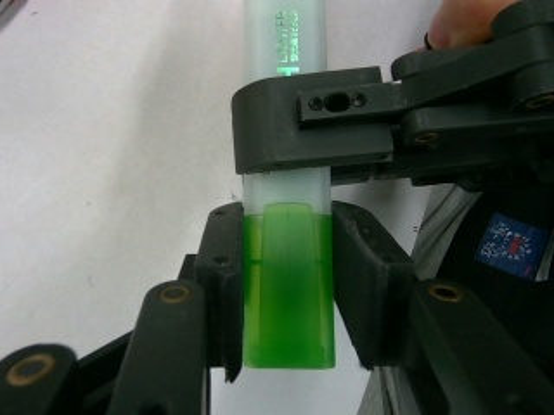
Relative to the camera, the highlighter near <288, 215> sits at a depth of 85 millimeters.
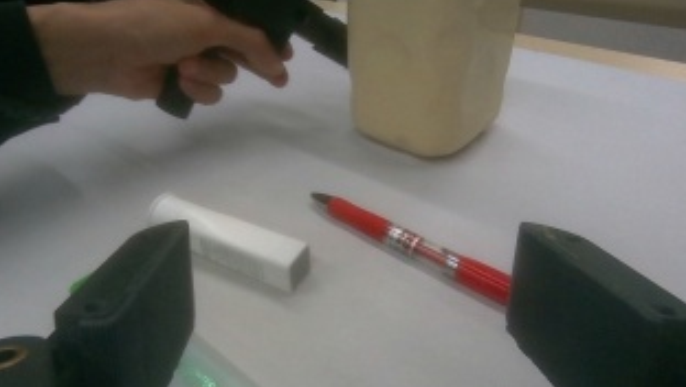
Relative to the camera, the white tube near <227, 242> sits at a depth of 232 millimeters.
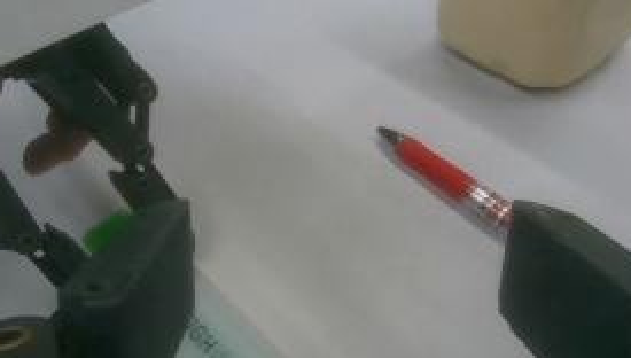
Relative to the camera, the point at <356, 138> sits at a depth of 249 millimeters.
